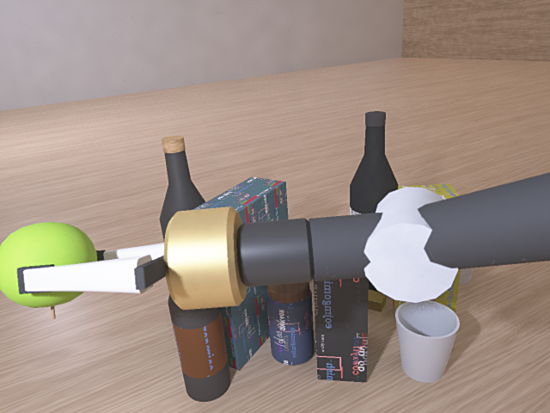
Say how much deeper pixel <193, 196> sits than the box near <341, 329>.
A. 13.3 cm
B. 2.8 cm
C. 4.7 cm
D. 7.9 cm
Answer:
D
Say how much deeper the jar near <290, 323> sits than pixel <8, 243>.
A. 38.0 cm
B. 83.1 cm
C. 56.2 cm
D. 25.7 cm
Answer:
D
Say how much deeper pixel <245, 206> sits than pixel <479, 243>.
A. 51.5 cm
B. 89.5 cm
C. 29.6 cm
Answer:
C
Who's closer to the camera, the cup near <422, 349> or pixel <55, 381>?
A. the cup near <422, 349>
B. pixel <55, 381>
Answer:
A
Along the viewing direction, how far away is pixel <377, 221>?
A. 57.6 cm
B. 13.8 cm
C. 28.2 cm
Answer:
C
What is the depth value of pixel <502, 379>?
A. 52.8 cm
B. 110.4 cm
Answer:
A
